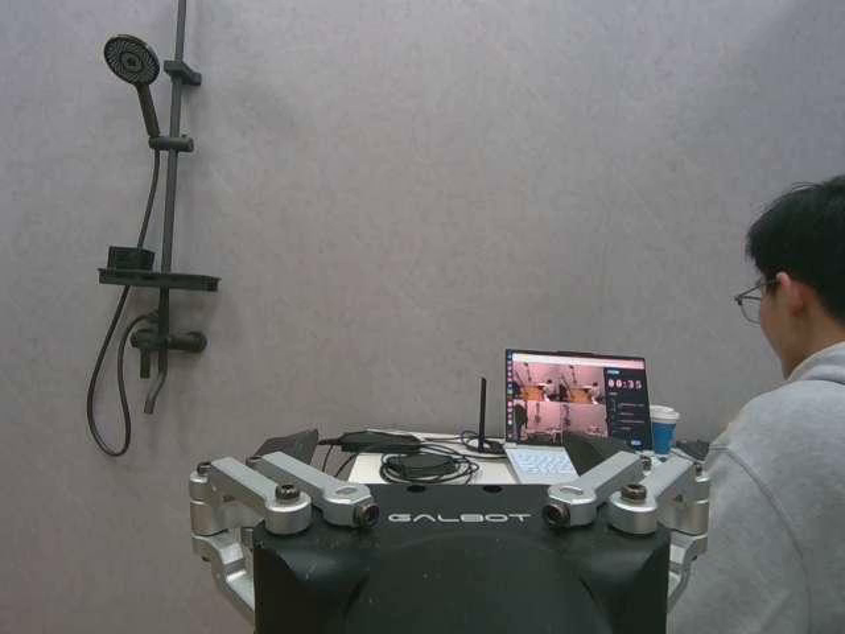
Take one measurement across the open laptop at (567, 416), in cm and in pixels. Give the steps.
Physical size ≈ 33.6 cm
Edges: (506, 416), (648, 416)
Size in pixels = 648 - 506 = 142 px
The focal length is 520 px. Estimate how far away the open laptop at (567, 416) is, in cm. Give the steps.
Distance from the camera = focal length * physical size / size in pixels = 520 * 33.6 / 142 = 123.0 cm
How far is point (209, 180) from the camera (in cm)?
140.5
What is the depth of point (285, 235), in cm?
140.8
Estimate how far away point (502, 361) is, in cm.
141.6
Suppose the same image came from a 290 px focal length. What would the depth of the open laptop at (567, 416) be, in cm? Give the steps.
Distance from the camera = focal length * physical size / size in pixels = 290 * 33.6 / 142 = 68.6 cm
